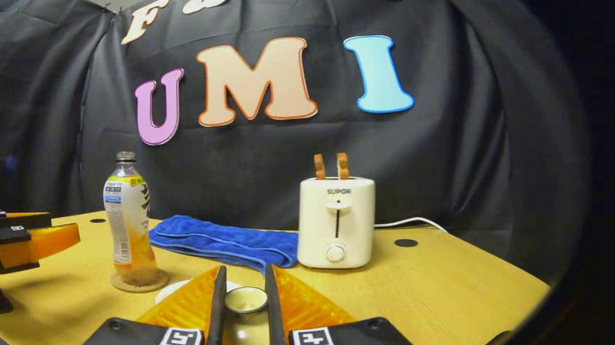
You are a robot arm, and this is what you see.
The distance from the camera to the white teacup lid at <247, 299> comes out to 10.8 cm.
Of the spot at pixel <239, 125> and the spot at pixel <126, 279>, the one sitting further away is the spot at pixel <239, 125>.
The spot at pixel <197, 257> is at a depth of 38.8 cm.
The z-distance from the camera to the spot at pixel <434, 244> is 46.6 cm.
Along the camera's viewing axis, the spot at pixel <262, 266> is 36.2 cm out.
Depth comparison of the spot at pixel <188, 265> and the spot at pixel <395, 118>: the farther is the spot at pixel <395, 118>.
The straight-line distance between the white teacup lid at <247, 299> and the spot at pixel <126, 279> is 25.5 cm.
